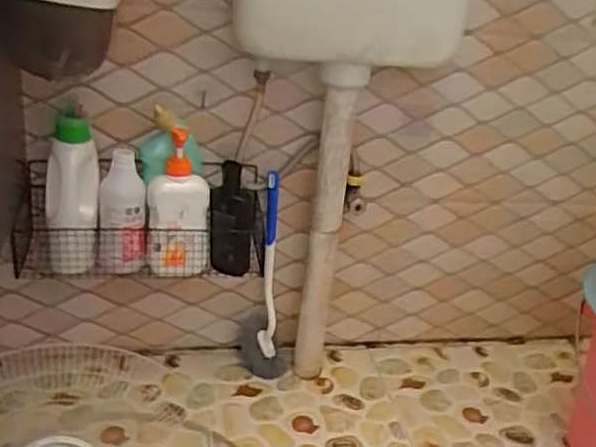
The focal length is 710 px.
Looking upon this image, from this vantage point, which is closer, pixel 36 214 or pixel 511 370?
pixel 36 214

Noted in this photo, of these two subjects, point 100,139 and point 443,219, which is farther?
point 443,219

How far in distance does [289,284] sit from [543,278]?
1.635 feet

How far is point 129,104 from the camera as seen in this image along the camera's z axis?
3.529ft

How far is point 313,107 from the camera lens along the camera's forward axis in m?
1.111

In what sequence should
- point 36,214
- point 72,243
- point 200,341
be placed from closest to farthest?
point 72,243 → point 36,214 → point 200,341

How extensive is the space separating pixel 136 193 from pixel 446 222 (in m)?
0.558

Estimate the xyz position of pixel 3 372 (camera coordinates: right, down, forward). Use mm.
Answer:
(-476, 241, 1151)

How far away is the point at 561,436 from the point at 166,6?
94.6 cm

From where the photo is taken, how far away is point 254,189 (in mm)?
1156

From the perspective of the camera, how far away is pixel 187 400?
1.164 meters

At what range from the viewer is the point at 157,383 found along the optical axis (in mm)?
1195

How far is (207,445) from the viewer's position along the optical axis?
1.071 m

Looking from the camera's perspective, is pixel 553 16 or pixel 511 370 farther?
pixel 511 370

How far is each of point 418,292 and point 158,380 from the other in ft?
1.637

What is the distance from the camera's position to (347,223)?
121.1 cm

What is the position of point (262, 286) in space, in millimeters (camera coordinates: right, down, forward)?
(-63, 111, 1250)

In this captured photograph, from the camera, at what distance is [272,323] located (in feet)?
4.142

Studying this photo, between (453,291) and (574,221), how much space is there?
10.18 inches

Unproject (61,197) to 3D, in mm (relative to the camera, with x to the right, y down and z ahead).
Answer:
(-334, -37, 999)

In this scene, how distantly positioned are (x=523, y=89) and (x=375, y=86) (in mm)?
251

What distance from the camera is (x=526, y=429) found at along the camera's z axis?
118.2 cm

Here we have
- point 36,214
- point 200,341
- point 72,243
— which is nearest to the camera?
point 72,243
